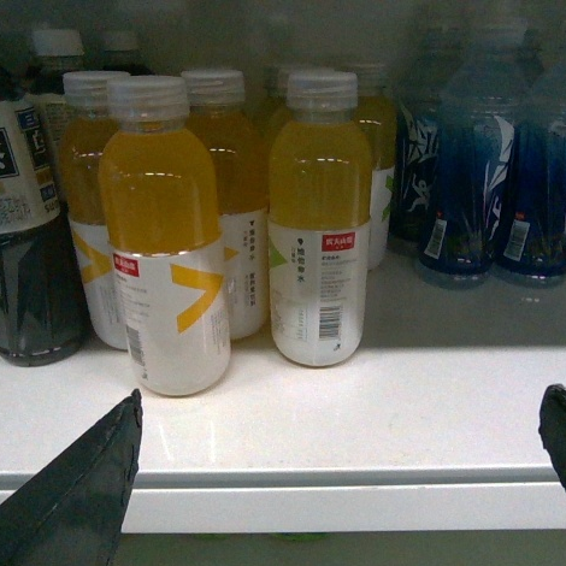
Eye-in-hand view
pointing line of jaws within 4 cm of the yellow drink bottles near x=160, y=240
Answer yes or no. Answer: No.
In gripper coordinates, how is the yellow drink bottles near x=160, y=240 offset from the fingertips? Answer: 8.2 cm left, 3.1 cm down and 16.0 cm forward.
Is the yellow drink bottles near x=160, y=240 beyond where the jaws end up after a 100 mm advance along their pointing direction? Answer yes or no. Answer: Yes.
